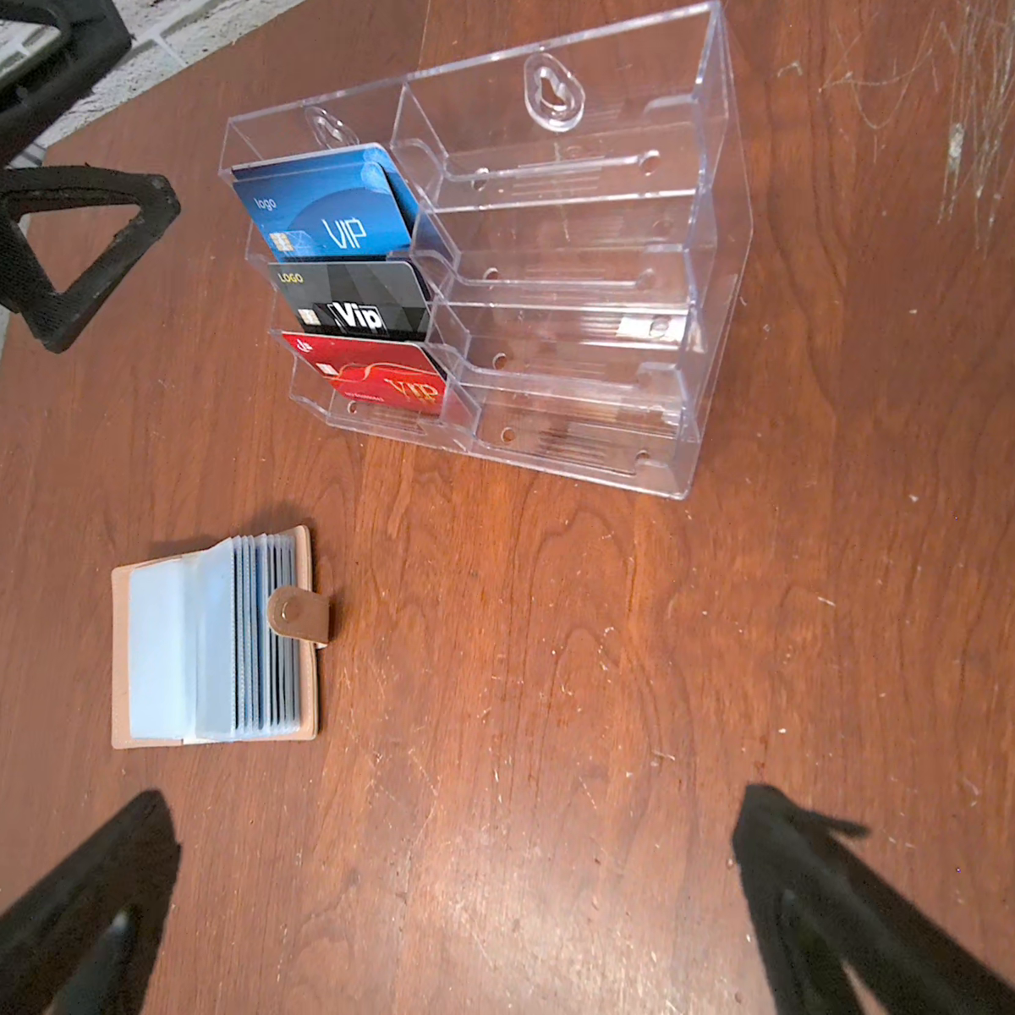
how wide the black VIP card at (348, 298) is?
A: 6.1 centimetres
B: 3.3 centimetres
B: 3.3 centimetres
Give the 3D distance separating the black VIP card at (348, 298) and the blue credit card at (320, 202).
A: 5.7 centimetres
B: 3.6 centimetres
B: 3.6 centimetres
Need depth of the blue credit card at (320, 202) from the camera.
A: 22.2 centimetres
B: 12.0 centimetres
A: 22.2 centimetres
